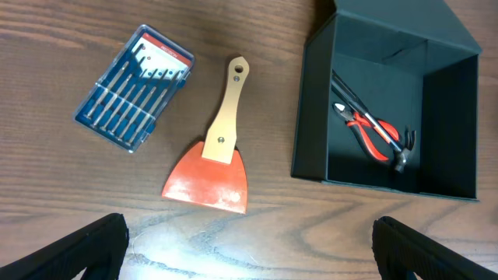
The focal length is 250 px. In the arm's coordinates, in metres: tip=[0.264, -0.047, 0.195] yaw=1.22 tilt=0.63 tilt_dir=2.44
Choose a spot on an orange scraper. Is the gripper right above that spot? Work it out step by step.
Orange scraper: pixel (206, 182)
Where the gripper would land: (207, 192)
Error right in the picture ~ -0.001 m
Error up in the picture ~ 0.012 m
Picture right, in the arm's axes = (cos(yaw), sin(yaw)) = (cos(1.22), sin(1.22)) = (0.344, 0.939)
Picture up, in the arm's axes = (-sin(yaw), cos(yaw)) = (-0.939, 0.344)
Move = error right * picture right + error up * picture up = -0.001 * (0.344, 0.939) + 0.012 * (-0.939, 0.344) = (-0.012, 0.003) m
Goal = tip + move = (0.264, -0.047) + (-0.012, 0.003) = (0.252, -0.044) m
Distance to move = sqrt((-0.012)**2 + 0.003**2) = 0.012 m
Lined up (within 0.02 m)? 0.012 < 0.02, so yes
